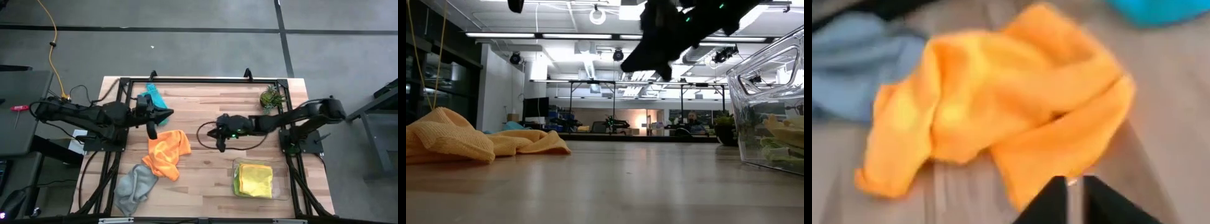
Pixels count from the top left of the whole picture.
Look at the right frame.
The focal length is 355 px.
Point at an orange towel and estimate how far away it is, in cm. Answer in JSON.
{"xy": [1005, 96], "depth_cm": 31.3}
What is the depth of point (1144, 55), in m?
0.33
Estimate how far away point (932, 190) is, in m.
0.31
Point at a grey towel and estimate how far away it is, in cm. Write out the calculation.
Position in the image: (842, 63)
Endpoints: (823, 120), (866, 13)
Size in the image = √((866 − 823)² + (120 − 13)²) = 115 px
Real size ≈ 14.7 cm
Distance from the camera = focal length × real size / size in the image = 355 × 14.7 / 115 = 45.4 cm
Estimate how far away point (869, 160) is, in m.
0.32
